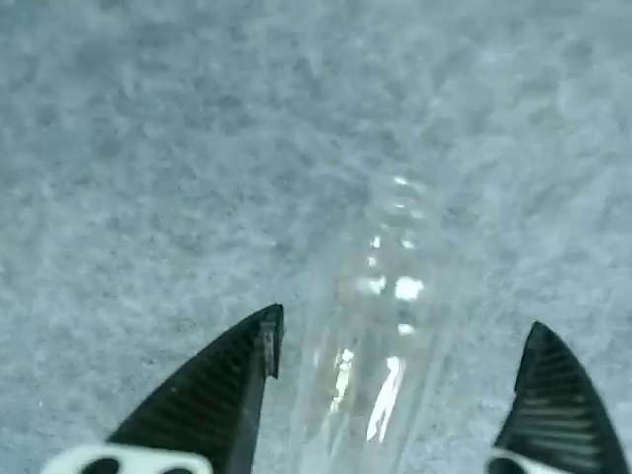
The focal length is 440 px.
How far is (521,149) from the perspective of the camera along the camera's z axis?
0.412 ft

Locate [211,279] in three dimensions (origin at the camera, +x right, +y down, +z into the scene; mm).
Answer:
(-40, 15, 153)

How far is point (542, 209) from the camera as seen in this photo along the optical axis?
133 millimetres

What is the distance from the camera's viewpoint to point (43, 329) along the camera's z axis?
0.17 meters

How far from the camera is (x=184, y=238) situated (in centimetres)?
14.6

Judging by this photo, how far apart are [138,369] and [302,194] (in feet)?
0.33

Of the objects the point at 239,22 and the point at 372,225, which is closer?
the point at 239,22

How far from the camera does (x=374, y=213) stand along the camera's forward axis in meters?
0.14

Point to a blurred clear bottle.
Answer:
(380, 316)

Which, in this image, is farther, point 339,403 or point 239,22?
point 339,403

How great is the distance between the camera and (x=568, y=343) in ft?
0.50

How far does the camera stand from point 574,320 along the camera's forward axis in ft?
0.49

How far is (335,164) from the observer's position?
131mm

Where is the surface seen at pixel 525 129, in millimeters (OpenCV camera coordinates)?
(54, -30, 123)

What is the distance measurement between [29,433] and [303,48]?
0.672ft

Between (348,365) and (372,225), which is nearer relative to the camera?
(372,225)

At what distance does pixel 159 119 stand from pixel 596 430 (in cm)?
13.0

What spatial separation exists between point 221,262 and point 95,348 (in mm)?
67
